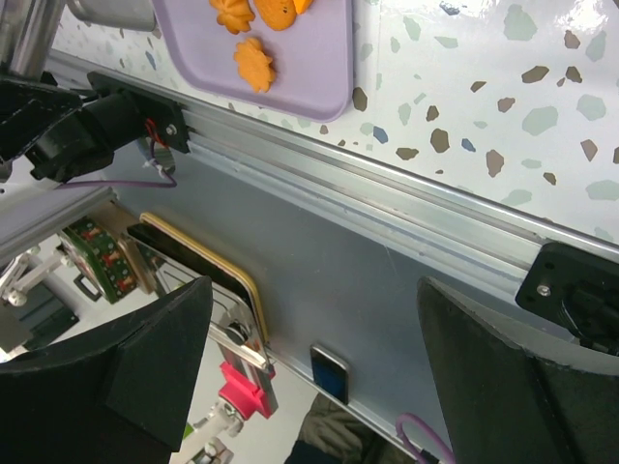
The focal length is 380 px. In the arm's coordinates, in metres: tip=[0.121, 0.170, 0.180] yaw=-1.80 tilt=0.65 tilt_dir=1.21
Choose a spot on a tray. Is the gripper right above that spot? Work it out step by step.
Tray: at (310, 52)
Spot straight below the gripper: (477, 113)
Gap right in the image ≈ -0.134 m
Gap up in the image ≈ 0.011 m
Image right, in the arm's axes = (cos(yaw), sin(yaw)) = (cos(-1.80), sin(-1.80)) = (-0.227, -0.974)
Image up, in the arm's axes = (-sin(yaw), cos(yaw)) = (0.974, -0.227)
Move = gap right × image right + gap up × image up = -0.134 × (-0.227, -0.974) + 0.011 × (0.974, -0.227) = (0.041, 0.128) m
New position = tip + move = (0.121, 0.170) + (0.041, 0.128) = (0.162, 0.298) m
Distance to move = √(0.041² + 0.128²) = 0.134 m
Lined up (within 0.02 m)? 0.134 ≥ 0.02, so no
